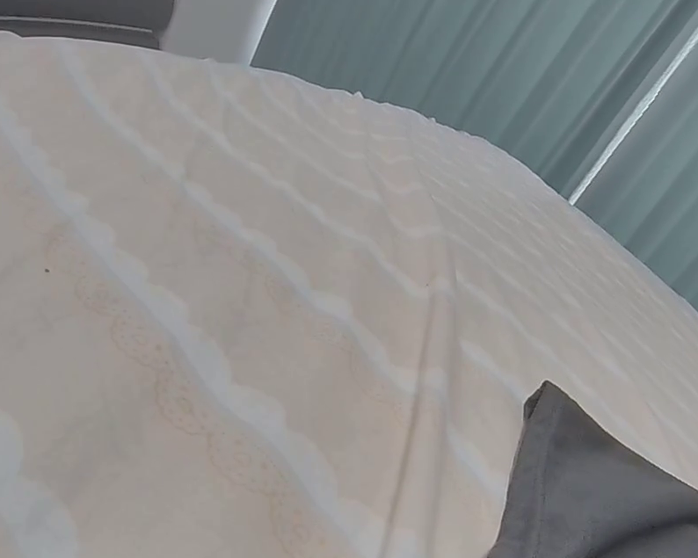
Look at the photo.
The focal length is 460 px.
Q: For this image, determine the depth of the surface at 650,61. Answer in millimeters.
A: Approximately 1269 mm.
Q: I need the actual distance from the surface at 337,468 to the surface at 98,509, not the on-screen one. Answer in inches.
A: Roughly 3 in in a straight line.
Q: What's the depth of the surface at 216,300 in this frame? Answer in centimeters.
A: I'd estimate 20 cm.
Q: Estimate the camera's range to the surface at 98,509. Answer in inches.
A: Estimated at 4 in.
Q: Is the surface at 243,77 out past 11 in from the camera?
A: yes
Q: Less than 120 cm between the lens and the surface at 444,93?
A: no
